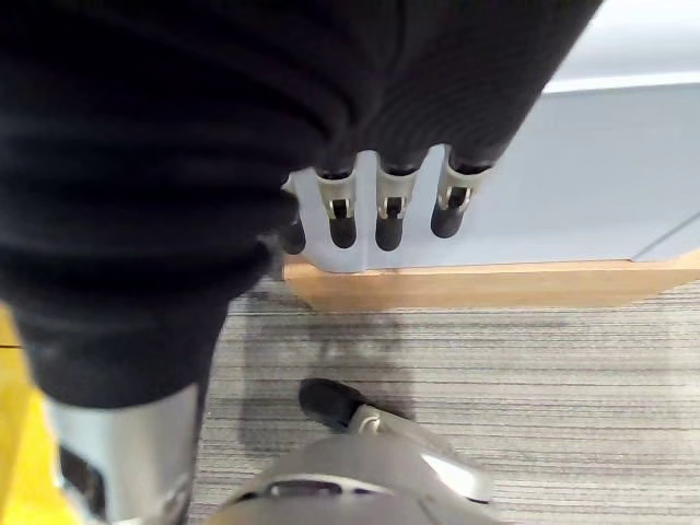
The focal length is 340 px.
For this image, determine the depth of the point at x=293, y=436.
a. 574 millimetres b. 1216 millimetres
a
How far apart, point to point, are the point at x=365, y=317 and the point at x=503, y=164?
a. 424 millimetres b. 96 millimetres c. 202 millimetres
a
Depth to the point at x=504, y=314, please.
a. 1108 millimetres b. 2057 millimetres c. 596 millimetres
c
